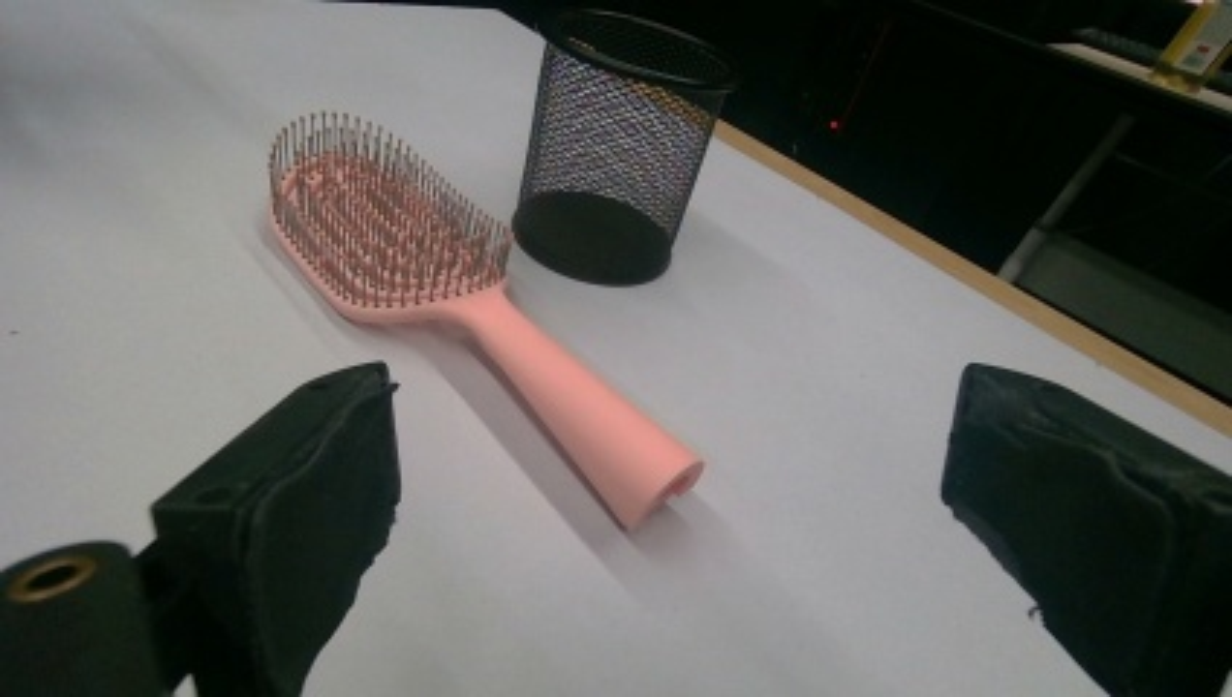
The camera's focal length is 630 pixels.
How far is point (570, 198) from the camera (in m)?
0.28
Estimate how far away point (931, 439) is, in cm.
26.6
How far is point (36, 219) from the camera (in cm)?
23.8
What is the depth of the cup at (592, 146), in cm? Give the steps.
True size ≈ 7.7 cm
Edge pixels: (529, 138), (702, 161)
Size in the image = √((702 − 529)² + (161 − 138)²) = 175 px
Depth = focal length × true size ÷ size in the image = 630 × 7.7 ÷ 175 = 27.7 cm
